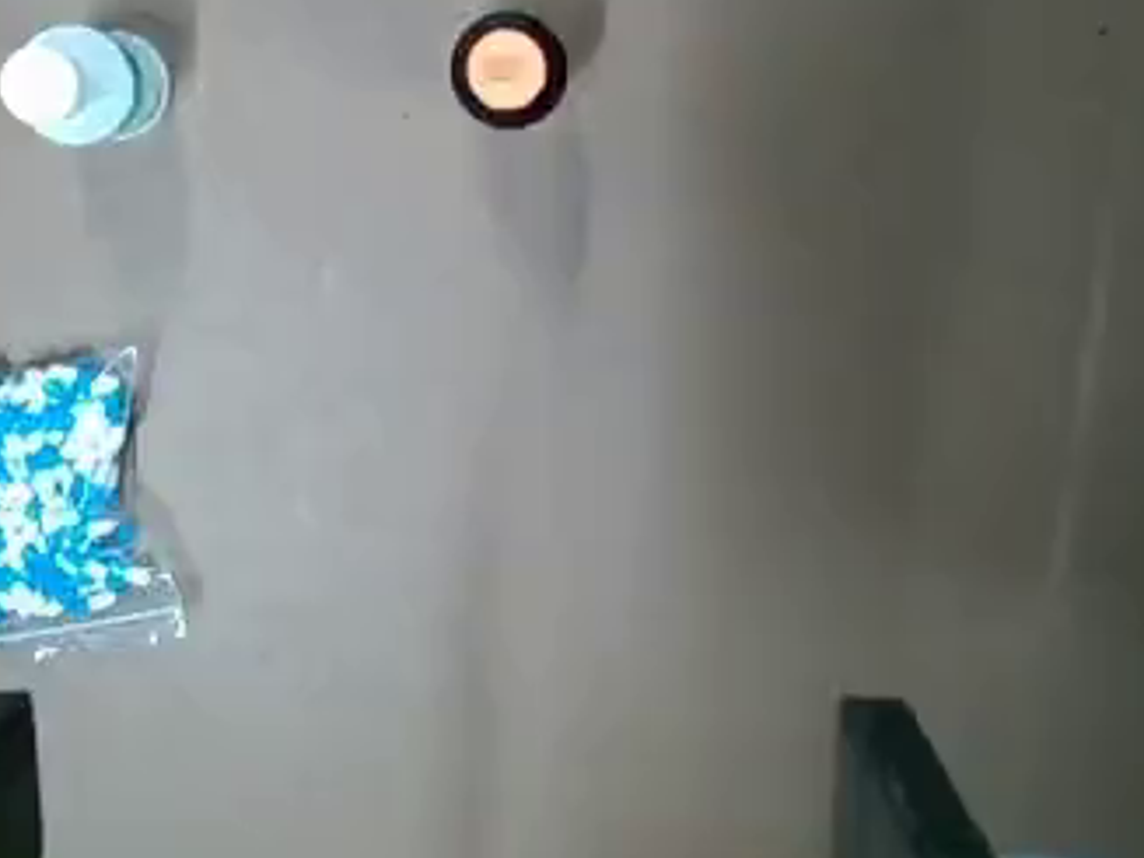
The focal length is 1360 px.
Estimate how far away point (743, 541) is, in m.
0.610
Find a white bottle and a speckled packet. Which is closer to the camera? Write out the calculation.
White bottle: at (85, 85), depth: about 50.6 cm
Speckled packet: at (71, 572), depth: about 61.1 cm
Depths: 50.6 < 61.1
Closer to the camera: white bottle
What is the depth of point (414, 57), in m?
0.588
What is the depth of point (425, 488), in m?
0.611
